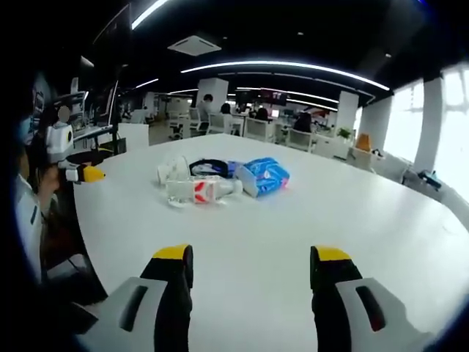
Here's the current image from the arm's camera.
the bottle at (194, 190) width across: 6.0 cm
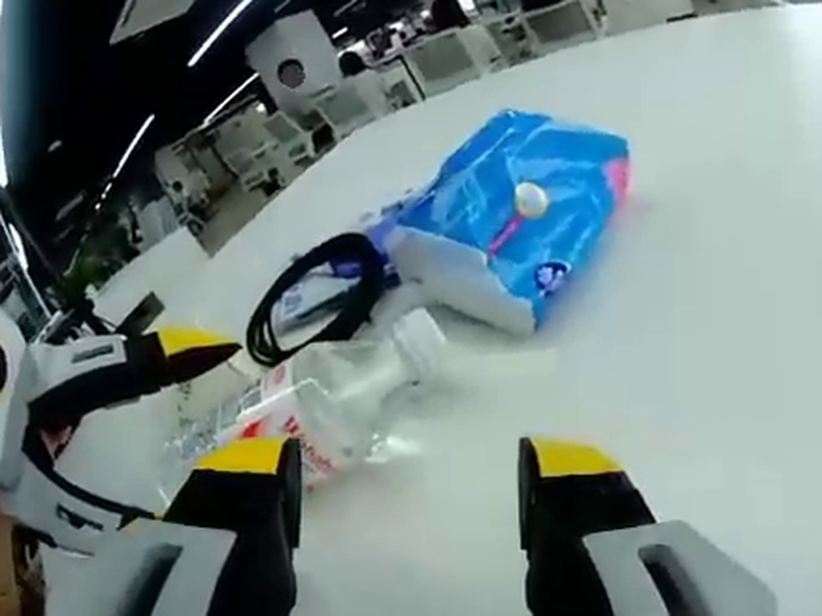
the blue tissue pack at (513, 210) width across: 9.5 cm
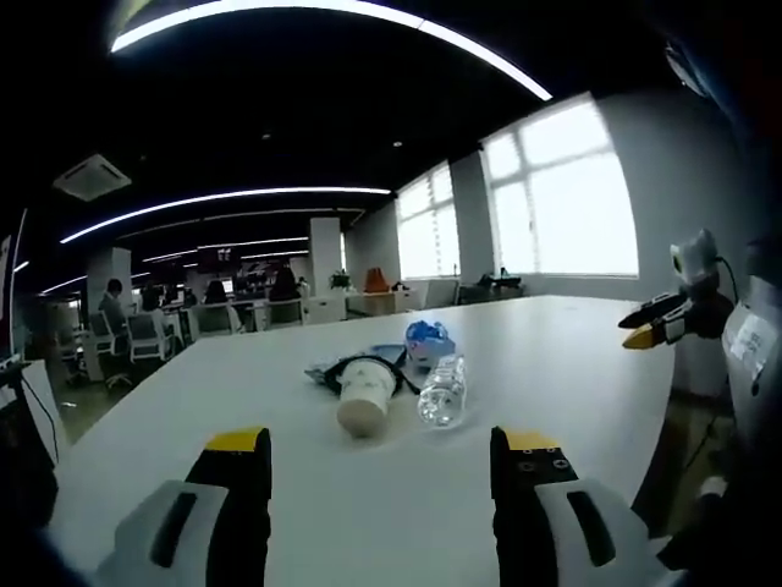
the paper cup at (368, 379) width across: 5.4 cm
